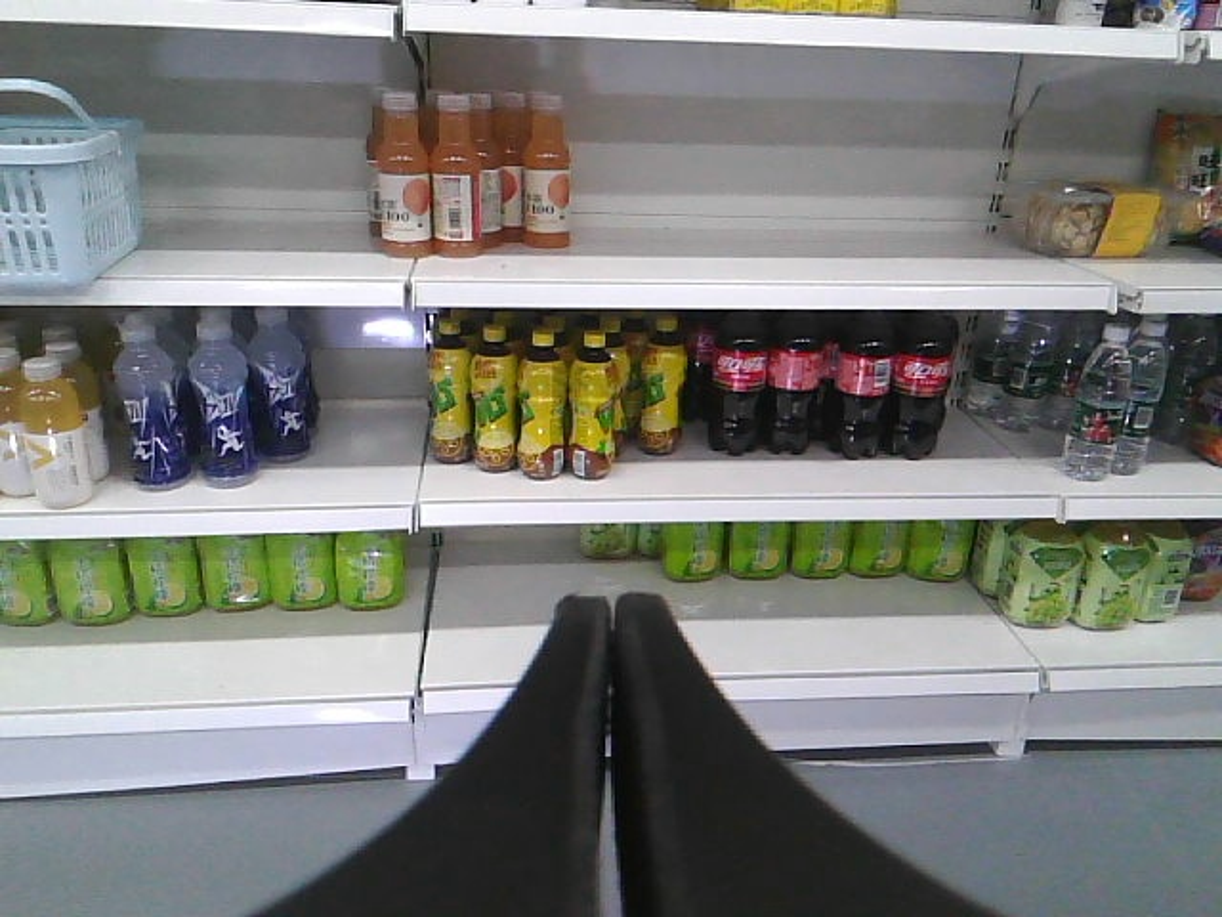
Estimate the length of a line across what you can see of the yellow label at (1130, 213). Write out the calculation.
Physical span: about 9.3 cm
Opposite edges: (1125, 256), (1133, 189)
Apparent span = sqrt((1133 - 1125)^2 + (256 - 189)^2) = 67 px
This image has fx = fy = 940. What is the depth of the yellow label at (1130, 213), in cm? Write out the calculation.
Distance from the camera = focal length * physical span / apparent span = 940 * 9.3 / 67 = 130.5 cm
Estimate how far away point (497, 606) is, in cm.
146.5
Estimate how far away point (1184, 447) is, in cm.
149.6
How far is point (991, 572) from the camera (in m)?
1.51
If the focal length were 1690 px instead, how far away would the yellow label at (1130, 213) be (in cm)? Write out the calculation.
Distance from the camera = focal length * physical span / apparent span = 1690 * 9.3 / 67 = 234.6 cm
